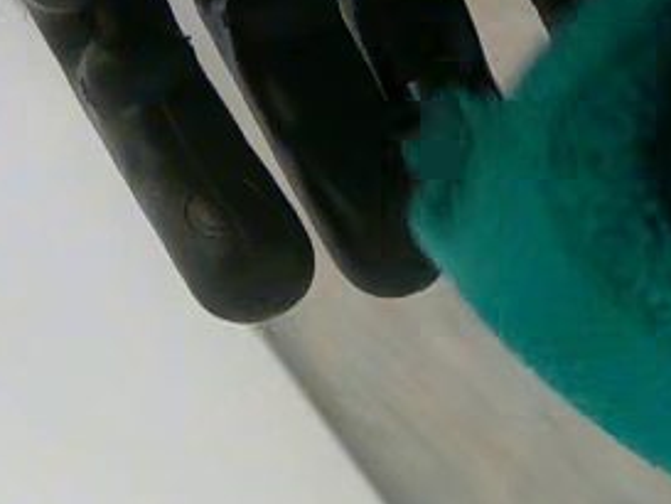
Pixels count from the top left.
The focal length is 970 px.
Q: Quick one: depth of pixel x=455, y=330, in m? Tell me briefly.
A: Measured from the camera, pixel x=455, y=330 is 0.628 meters away.
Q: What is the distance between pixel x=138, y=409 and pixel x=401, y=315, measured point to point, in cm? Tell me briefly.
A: Measured point to point, pixel x=138, y=409 and pixel x=401, y=315 are 20.7 centimeters apart.
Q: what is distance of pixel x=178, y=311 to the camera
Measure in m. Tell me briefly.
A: The camera sees pixel x=178, y=311 at a depth of 0.741 meters.
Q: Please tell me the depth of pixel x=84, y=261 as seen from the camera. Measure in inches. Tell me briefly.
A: The depth of pixel x=84, y=261 is 30.6 inches.
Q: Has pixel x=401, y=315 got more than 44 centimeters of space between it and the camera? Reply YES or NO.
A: YES
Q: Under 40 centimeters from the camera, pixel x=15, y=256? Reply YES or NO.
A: NO
